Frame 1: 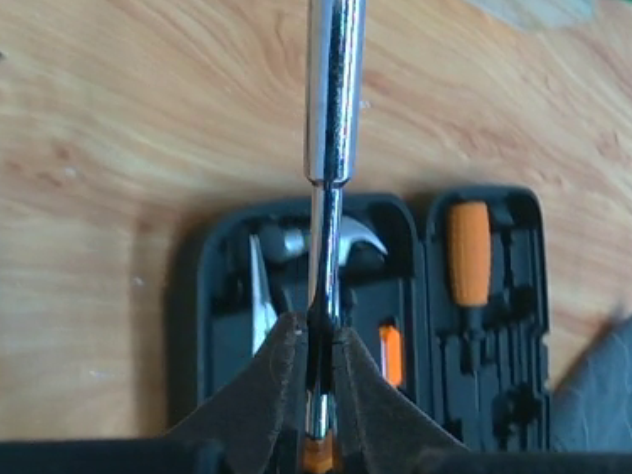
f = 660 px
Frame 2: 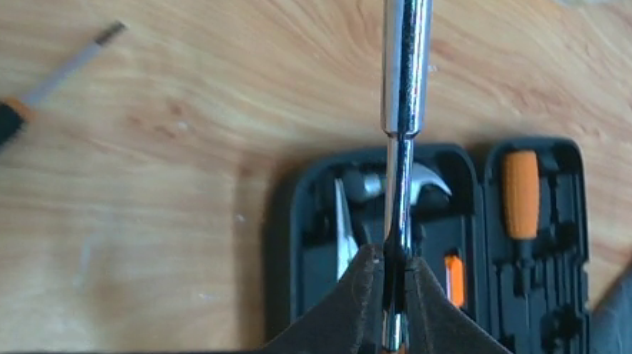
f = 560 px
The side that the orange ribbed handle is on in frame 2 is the right.
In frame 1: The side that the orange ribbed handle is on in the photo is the right.
